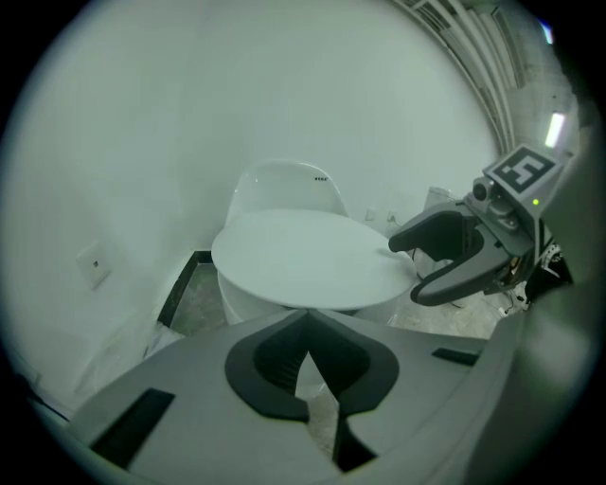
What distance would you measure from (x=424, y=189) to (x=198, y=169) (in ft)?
5.12

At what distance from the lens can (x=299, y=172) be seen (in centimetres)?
44.8

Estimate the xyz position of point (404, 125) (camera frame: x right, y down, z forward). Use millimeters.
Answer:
(665, -759, 657)

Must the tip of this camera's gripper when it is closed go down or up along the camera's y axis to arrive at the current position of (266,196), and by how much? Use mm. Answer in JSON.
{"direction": "up", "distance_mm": 196}

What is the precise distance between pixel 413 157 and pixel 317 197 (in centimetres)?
91.6

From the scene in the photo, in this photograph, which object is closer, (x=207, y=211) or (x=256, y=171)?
(x=256, y=171)

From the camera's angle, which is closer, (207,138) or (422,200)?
(207,138)

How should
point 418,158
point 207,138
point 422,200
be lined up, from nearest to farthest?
point 207,138 < point 418,158 < point 422,200

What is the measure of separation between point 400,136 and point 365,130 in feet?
0.95

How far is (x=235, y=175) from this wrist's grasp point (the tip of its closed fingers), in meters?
0.71

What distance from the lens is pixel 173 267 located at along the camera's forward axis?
52.2 centimetres

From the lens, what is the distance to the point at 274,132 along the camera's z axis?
1.868 ft

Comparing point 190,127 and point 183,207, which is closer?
point 190,127

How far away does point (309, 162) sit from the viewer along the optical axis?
0.67m

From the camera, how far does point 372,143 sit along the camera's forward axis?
0.69 metres

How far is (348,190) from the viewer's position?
2.592ft

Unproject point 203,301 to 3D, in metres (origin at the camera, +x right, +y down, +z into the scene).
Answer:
(-0.445, 0.269, 0.535)

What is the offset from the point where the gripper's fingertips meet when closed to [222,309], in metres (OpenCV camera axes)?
(-0.350, 0.234, 0.416)

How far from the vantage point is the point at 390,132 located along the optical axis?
0.67m

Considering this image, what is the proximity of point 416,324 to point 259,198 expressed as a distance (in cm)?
82.8

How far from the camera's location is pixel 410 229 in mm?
147

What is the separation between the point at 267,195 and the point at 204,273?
1.932ft

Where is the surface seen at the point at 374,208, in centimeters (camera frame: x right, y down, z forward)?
(48.3, -22.1, 89.0)

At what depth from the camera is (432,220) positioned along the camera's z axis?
0.449 ft

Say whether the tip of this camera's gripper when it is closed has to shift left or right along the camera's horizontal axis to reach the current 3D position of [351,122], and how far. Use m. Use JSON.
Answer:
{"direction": "right", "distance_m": 0.253}

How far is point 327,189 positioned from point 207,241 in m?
0.69

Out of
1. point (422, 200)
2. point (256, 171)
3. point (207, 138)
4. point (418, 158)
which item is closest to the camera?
point (256, 171)
